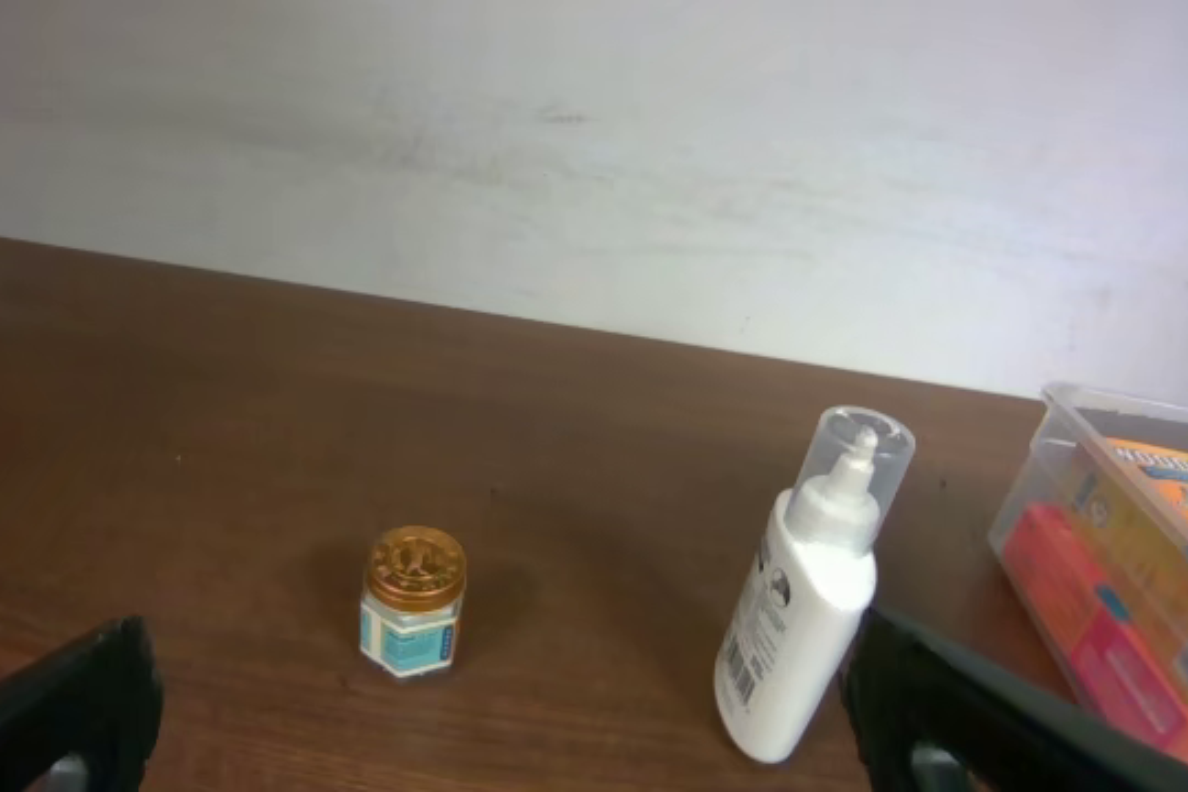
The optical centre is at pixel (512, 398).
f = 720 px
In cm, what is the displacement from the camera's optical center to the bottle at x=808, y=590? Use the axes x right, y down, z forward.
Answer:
(9.7, 6.3, 23.1)
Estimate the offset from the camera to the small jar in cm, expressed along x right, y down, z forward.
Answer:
(-3.7, 7.4, 26.8)
